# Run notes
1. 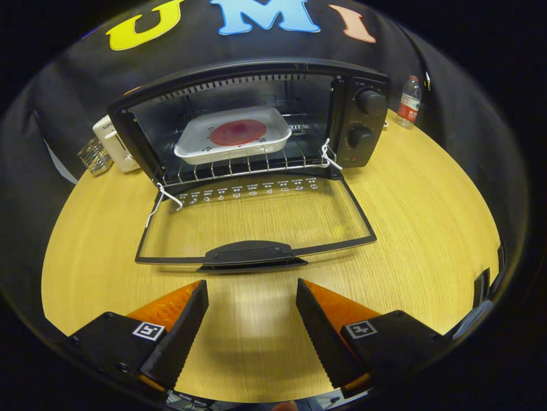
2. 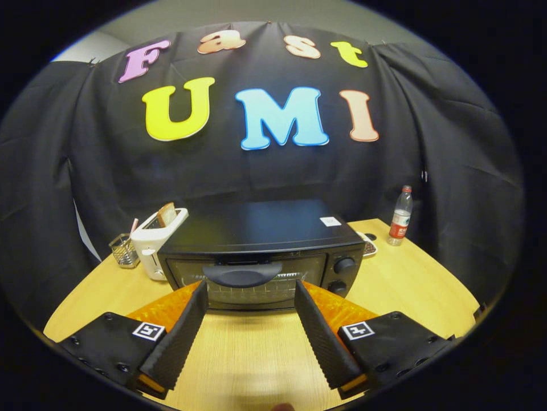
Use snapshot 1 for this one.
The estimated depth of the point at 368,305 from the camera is 15.0 centimeters.
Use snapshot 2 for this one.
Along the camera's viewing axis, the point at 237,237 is 27.5 centimeters out.
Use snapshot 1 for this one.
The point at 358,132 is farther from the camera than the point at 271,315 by 4.7 centimeters.
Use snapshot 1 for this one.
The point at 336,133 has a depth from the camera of 20.9 centimeters.
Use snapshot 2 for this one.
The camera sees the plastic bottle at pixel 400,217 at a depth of 47.2 centimeters.
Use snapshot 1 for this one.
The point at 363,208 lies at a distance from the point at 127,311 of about 34.2 centimeters.
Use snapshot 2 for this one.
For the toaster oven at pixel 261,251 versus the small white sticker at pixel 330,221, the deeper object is the small white sticker.
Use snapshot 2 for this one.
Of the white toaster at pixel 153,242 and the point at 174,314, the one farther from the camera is the white toaster at pixel 153,242.
